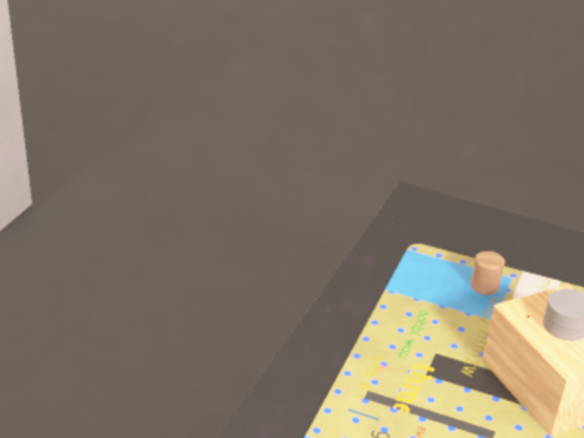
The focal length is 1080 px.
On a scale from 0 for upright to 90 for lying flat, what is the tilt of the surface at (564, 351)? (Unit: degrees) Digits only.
90

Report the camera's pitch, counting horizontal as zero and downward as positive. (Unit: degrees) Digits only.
35

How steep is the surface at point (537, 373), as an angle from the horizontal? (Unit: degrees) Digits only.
90

